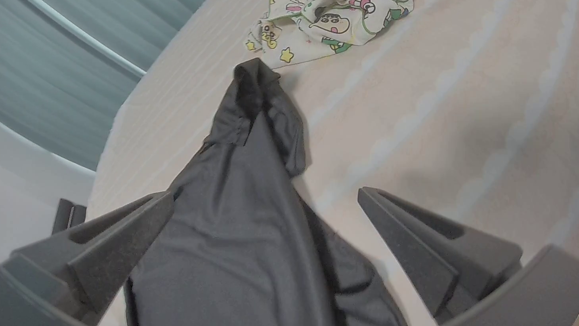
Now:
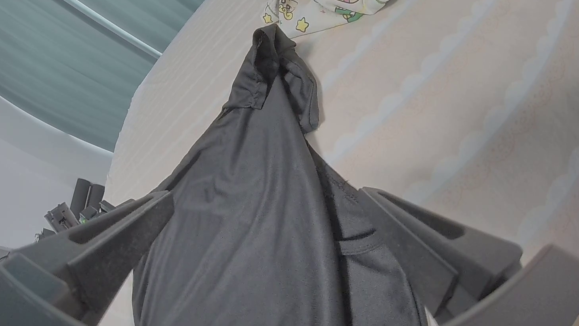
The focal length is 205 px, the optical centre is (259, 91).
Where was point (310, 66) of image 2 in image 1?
[295, 102]
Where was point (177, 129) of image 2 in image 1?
[157, 158]
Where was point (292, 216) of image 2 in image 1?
[278, 268]
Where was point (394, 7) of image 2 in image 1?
[386, 37]
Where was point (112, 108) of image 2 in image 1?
[95, 126]
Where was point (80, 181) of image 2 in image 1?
[62, 202]
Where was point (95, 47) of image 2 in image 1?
[78, 64]
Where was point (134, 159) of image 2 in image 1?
[114, 186]
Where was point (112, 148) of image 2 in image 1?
[94, 168]
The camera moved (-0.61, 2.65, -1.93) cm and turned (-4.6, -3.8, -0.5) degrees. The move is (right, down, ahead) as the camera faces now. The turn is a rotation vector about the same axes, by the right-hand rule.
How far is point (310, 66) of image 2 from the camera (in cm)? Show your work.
Match in image 1: (295, 102)
Lens distortion: small
With the camera's turn undone = (295, 102) rotated by (4.6, 3.8, 0.5) degrees = (309, 86)
Disparity in y = 86 - 66 = 20 px
Pixels from centre = 86 - 91 = -5 px
Depth = (focal length · move down - pixels from centre · move ahead) / disparity = (205 · 2.65 - (-5) · (-1.93)) / 20 = (543.25 - 9.65) / 20 = 533.6 / 20 = 26.7 cm
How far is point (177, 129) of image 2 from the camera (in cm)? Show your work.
Match in image 1: (157, 158)
Lens distortion: too large to triangulate
Depth by eye ≈ 49.6 cm
